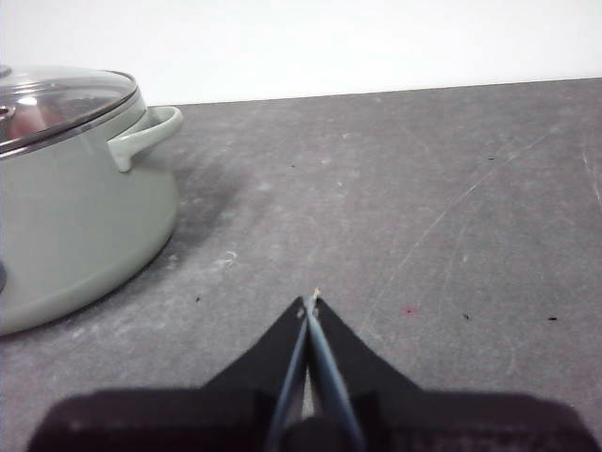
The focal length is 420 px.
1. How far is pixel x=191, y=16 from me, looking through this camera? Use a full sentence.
Pixel x=191, y=16 is at a depth of 73.1 cm.
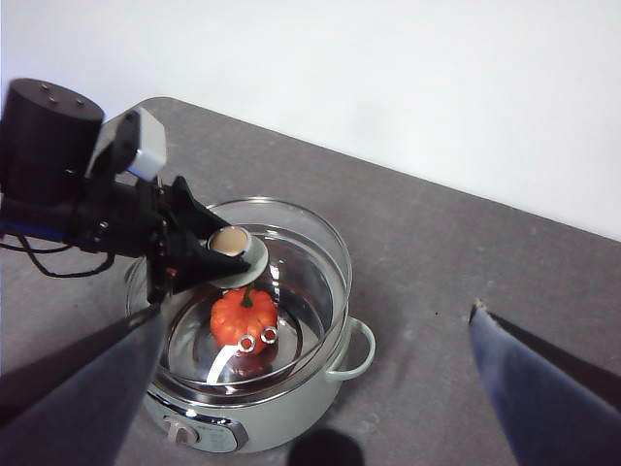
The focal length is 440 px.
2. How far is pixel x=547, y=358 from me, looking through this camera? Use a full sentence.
Pixel x=547, y=358 is at a depth of 9.6 cm.
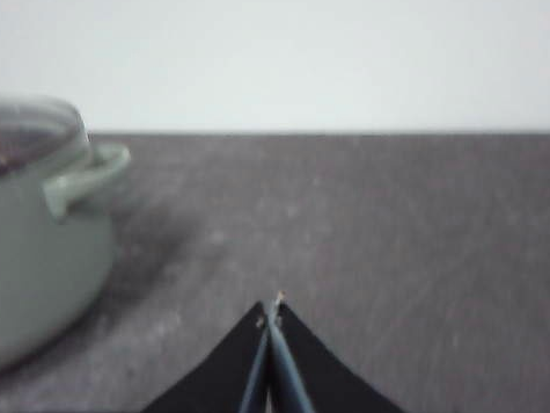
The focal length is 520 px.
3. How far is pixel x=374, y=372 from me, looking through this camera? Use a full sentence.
Pixel x=374, y=372 is at a depth of 31.9 cm.
